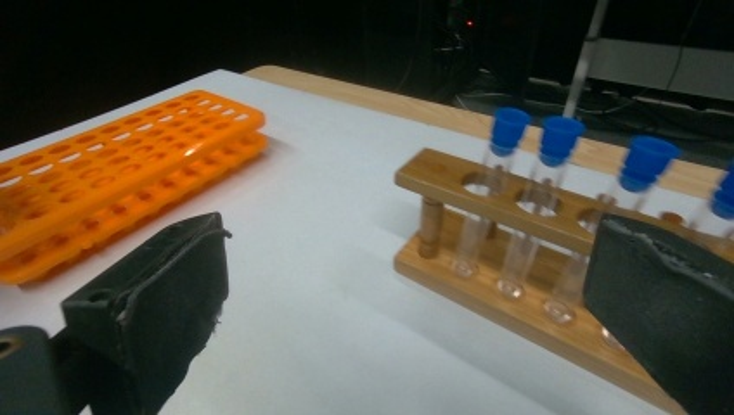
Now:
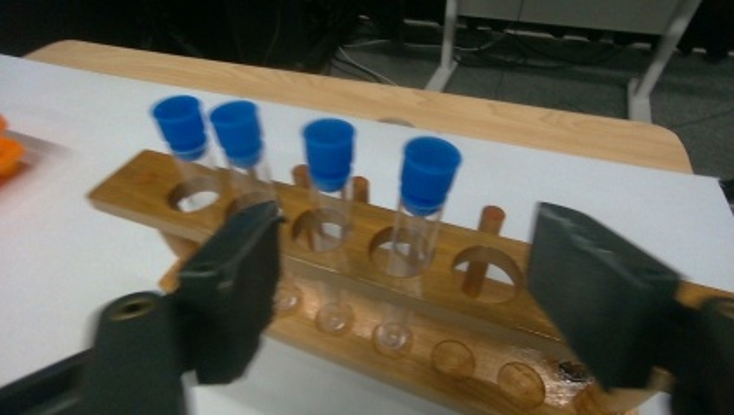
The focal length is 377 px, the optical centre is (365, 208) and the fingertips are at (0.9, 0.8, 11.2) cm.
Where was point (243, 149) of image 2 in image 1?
[561, 152]
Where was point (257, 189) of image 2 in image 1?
[534, 187]
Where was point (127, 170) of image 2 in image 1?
[418, 160]
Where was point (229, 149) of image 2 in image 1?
[549, 150]
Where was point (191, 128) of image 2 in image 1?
[518, 131]
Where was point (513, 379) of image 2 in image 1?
out of view
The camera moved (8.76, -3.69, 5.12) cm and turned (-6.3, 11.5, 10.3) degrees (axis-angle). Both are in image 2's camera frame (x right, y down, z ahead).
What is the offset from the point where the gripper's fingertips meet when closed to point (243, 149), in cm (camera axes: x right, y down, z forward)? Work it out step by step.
Match in image 1: (561, 152)
Lens distortion: small
With the camera's turn undone = (561, 152) rotated by (6.3, -11.5, -10.3) degrees = (461, 89)
Shift in x = 461 - 243 = 218 px
Pixels from centre = 461 - 365 = 96 px
Depth = (focal length · move right - pixels from centre · move ahead) / shift = (377 · 8.76 - 96 · 5.12) / 218 = (3302.52 - 491.52) / 218 = 2811 / 218 = 12.9 cm
Right of the camera = (x - centre x) · depth / focal length = (243 - 365) · 12.9 / 377 = -4.2 cm
Down from the camera = (y - centre y) · depth / focal length = (149 - 208) · 12.9 / 377 = -2.0 cm
Offset = (right, down, depth) - fingertips = (-4.2, -2.0, 12.9) - (0.9, 0.8, 11.2) = (-5.1, -2.8, 1.7) cm
Between the fingers? no
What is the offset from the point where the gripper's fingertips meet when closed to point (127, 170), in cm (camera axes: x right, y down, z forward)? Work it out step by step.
Match in image 1: (418, 160)
Lens distortion: small
With the camera's turn undone = (418, 160) rotated by (6.3, -11.5, -10.3) degrees = (329, 116)
Shift in x = 329 - 127 = 202 px
Pixels from centre = 329 - 365 = -36 px
Depth = (focal length · move right - pixels from centre · move ahead) / shift = (377 · 8.76 - (-36) · 5.12) / 202 = (3302.52 - (-184.32)) / 202 = 3486.84 / 202 = 17.3 cm
Right of the camera ≈ -11.1 cm
Down from the camera ≈ -1.8 cm
Offset = (right, down, depth) - fingertips = (-11.1, -1.8, 17.3) - (0.9, 0.8, 11.2) = (-12.0, -2.6, 6.1) cm
Between the fingers? no
